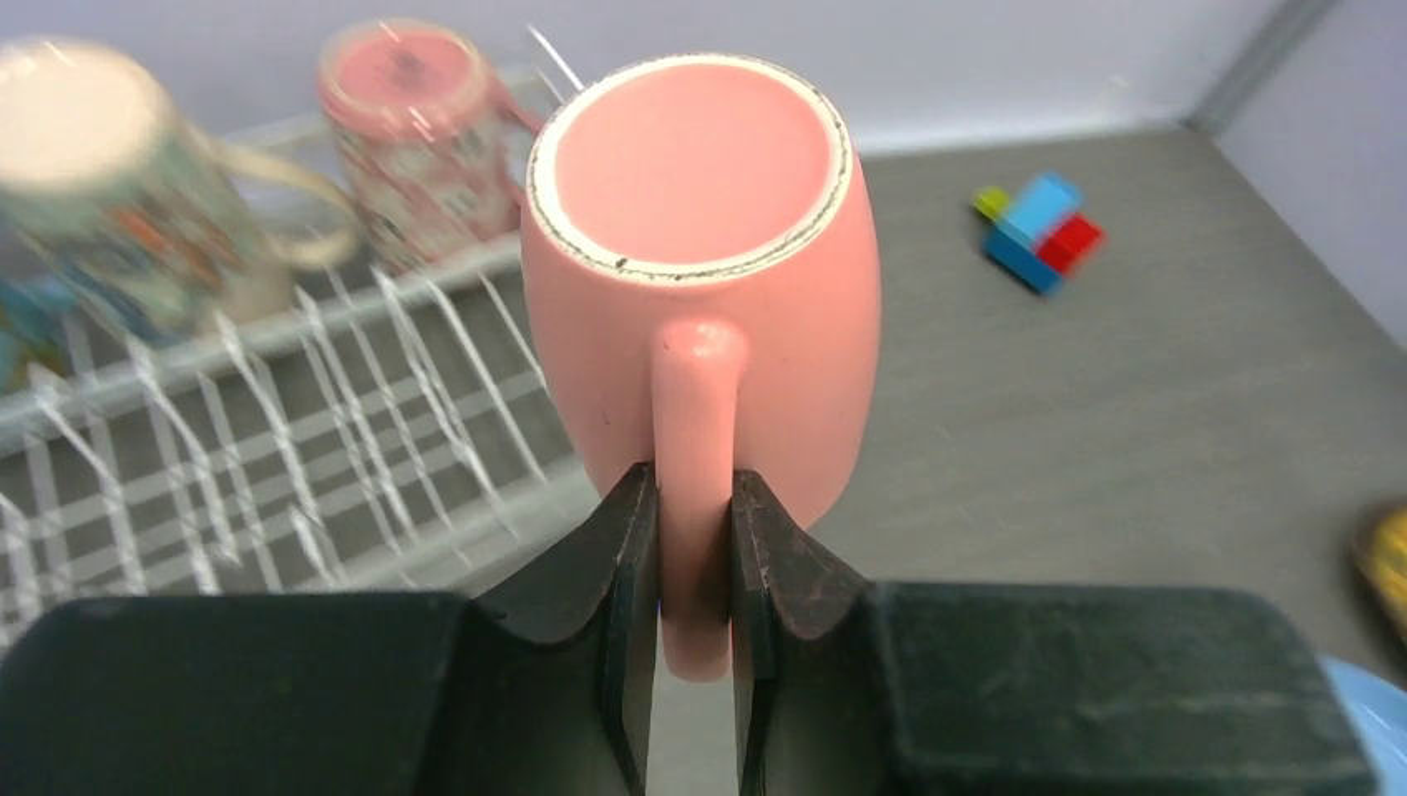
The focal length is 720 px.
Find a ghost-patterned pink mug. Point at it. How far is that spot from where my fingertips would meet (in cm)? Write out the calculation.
Where the fingertips would meet: pixel (688, 487), depth ≈ 14.9 cm
Ghost-patterned pink mug: pixel (417, 103), depth ≈ 34.2 cm
Forward = object depth − fingertip depth = 34.2 − 14.9 = 19.3 cm
Right of the fingertips ≈ -13.4 cm
Down from the fingertips ≈ -16.0 cm
Total distance = √(forward² + right² + down²) = √(19.3² + (-13.4)² + (-16.0)²) = 28.4 cm
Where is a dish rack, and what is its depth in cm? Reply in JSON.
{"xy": [314, 451], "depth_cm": 39.2}
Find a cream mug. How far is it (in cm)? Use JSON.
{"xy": [125, 206], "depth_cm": 28.5}
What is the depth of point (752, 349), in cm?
12.3
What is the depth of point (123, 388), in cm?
35.6
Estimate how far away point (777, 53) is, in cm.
53.1
